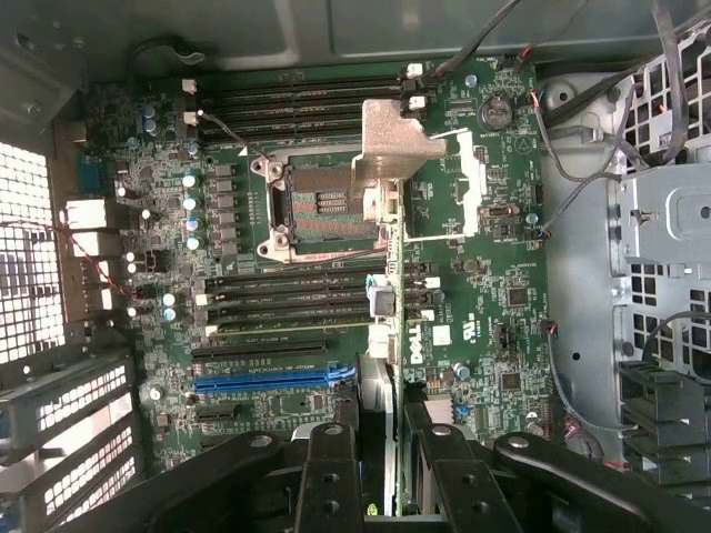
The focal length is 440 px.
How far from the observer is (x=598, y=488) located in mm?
83

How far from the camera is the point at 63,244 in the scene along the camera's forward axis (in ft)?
0.861

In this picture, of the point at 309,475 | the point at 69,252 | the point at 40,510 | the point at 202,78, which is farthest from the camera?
the point at 202,78

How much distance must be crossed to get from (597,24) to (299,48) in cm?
18.2

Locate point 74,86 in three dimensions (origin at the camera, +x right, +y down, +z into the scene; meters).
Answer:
(-0.157, -0.105, 0.244)

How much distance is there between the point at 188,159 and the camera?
0.955ft

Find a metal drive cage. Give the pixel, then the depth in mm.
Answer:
[668, 222], 217 mm

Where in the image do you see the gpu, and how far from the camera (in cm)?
[378, 382], 14.6 cm

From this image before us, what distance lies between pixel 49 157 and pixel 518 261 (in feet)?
0.993

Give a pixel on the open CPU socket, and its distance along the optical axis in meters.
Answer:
(322, 205), 0.292 meters

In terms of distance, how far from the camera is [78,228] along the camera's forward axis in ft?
0.868

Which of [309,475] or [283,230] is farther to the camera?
[283,230]

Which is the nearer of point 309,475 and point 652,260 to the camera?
point 309,475

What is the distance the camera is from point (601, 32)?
0.273m

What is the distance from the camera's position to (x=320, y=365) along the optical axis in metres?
0.297

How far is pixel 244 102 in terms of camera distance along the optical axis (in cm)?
28.9

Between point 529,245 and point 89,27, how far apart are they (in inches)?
11.43

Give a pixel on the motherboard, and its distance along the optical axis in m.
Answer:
[488,245], 0.297 m

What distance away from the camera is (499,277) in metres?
0.297

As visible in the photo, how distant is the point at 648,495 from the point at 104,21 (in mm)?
291

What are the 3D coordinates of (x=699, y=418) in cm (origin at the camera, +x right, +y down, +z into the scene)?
(18.2, 7.7, 22.8)
